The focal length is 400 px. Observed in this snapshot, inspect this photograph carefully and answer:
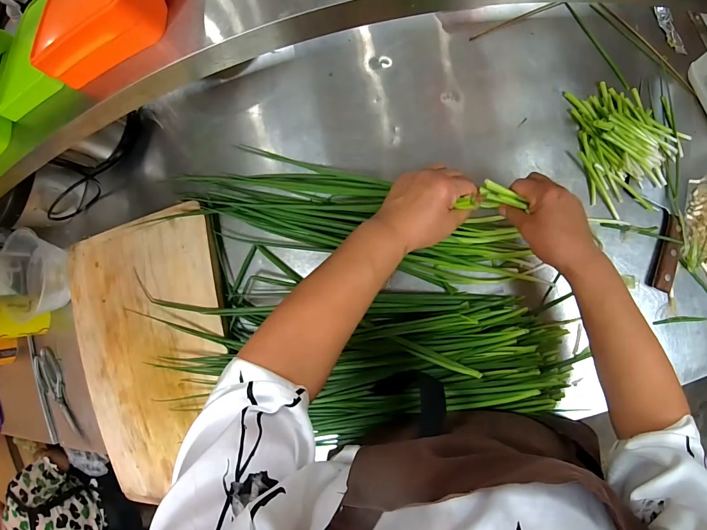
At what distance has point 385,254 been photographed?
1.240 feet

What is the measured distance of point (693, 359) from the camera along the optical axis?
433 millimetres

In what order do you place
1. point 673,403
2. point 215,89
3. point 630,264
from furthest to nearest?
point 215,89 > point 630,264 > point 673,403

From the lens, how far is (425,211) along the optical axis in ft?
1.259

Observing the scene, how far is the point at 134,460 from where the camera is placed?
564 mm

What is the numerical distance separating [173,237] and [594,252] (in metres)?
0.556

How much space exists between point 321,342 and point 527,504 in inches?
8.32

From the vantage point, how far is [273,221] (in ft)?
1.744

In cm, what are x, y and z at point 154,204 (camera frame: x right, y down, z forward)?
(-36.2, -11.0, 64.8)

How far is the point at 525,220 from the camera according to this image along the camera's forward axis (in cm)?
38.0

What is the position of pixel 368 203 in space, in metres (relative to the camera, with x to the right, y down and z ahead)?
(0.019, -0.082, 0.528)

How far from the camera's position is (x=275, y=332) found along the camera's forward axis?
0.332 meters

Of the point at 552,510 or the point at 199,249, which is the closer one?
the point at 552,510

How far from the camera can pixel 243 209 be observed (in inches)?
21.50

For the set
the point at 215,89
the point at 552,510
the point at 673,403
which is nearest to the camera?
the point at 552,510

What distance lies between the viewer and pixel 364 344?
0.493 m

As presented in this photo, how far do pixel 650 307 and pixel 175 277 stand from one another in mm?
702

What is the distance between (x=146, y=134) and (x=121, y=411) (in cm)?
50.2

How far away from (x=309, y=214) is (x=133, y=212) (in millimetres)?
412

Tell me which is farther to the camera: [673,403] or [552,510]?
[673,403]

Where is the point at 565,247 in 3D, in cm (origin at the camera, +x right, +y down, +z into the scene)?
(19.9, -1.7, 33.5)

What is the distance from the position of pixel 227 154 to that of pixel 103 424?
0.535 meters
